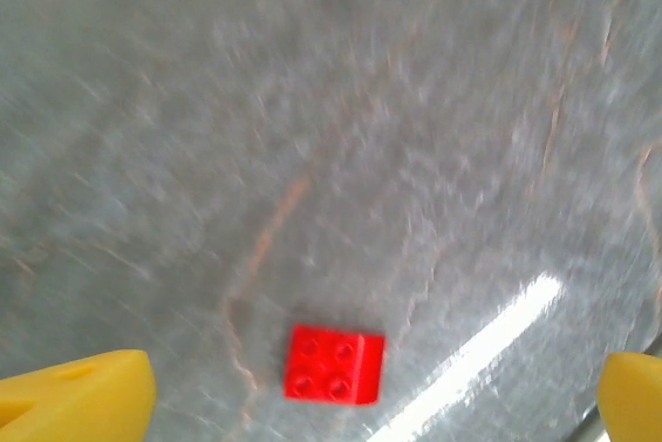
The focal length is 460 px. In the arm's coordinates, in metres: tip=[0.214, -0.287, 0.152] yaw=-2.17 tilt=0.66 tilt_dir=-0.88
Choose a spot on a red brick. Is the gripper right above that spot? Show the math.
Red brick: pixel (334, 364)
Going straight down, the gripper lands at: (323, 325)
Gap right in the image ≈ 0.005 m
Gap up in the image ≈ -0.017 m
Image right, in the arm's axes = (cos(yaw), sin(yaw)) = (cos(-2.17), sin(-2.17)) = (-0.564, -0.826)
Image up, in the arm's axes = (-sin(yaw), cos(yaw)) = (0.826, -0.564)
Move = gap right × image right + gap up × image up = 0.005 × (-0.564, -0.826) + (-0.017) × (0.826, -0.564) = (-0.017, 0.005) m
New position = tip + move = (0.214, -0.287) + (-0.017, 0.005) = (0.197, -0.282) m
Length of the move = √((-0.017)² + 0.005²) = 0.018 m
Lined up (within 0.02 m)? 0.018 < 0.02, so yes
